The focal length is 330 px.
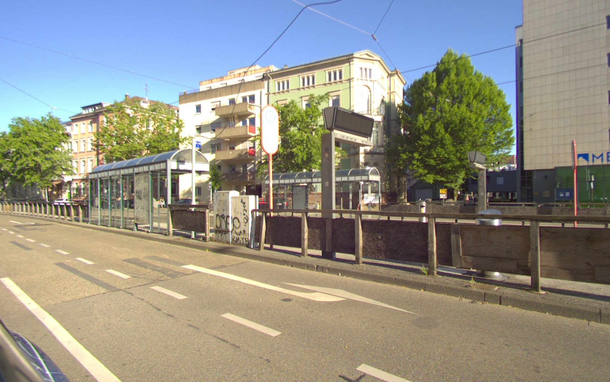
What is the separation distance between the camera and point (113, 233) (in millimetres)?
13306

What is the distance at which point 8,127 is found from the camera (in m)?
53.6

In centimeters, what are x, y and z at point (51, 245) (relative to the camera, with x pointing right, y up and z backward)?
(-780, -165, -1031)

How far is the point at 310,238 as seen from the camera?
7318 millimetres

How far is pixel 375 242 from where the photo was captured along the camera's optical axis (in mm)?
6249

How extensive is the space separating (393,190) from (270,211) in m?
33.9

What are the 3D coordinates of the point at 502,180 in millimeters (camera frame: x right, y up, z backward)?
(37816, 1909, -64117)

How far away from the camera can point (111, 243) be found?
10683mm

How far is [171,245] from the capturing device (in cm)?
989

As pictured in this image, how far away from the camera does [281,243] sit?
7872mm

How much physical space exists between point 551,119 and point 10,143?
7055cm

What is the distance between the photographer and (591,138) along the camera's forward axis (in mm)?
30351

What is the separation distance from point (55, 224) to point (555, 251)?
2253 centimetres

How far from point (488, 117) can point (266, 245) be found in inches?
1146

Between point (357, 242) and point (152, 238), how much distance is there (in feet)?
24.9

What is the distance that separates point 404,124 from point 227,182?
871 inches

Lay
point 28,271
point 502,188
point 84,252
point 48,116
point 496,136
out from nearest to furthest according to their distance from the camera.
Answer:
point 28,271, point 84,252, point 496,136, point 48,116, point 502,188

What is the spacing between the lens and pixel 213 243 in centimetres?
948

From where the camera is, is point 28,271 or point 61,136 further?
point 61,136

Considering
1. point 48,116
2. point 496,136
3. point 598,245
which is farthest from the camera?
point 48,116

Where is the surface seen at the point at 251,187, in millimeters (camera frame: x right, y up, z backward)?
(-7472, 508, -46637)

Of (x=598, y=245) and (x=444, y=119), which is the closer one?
(x=598, y=245)
